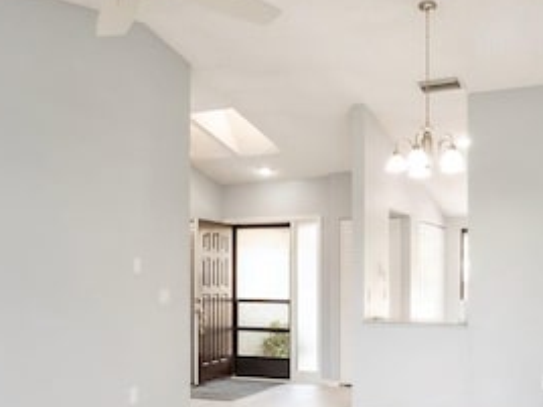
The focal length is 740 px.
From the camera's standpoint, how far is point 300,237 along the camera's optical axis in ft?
28.9

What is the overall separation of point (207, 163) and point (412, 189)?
237 cm

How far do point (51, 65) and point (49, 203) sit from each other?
2.89 feet

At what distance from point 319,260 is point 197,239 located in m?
1.45

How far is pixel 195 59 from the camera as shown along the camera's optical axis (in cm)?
620

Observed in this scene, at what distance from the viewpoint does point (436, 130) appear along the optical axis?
7.32 metres

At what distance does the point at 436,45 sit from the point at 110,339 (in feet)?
10.4

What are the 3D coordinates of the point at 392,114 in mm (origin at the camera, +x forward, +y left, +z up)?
(6909, -1120, 812)

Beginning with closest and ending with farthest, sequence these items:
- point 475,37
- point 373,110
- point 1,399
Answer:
1. point 1,399
2. point 475,37
3. point 373,110

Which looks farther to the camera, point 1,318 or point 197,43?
point 197,43

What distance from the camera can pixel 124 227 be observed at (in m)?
5.43

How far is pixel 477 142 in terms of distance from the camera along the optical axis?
6221 millimetres

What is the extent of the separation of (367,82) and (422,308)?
12.6 feet

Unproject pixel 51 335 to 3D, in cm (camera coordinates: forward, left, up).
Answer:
(473, 141, -85)

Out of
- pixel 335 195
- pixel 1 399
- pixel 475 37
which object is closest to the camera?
pixel 1 399

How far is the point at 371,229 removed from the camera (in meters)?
6.85

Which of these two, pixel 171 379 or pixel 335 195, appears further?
pixel 335 195

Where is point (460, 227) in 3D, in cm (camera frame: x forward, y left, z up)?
(1039, -269, -36)

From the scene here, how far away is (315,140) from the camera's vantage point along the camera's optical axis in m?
7.68

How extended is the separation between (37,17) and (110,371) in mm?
2399

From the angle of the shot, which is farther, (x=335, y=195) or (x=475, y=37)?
(x=335, y=195)

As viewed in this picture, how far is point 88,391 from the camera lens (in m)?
4.97

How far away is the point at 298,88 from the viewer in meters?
6.55
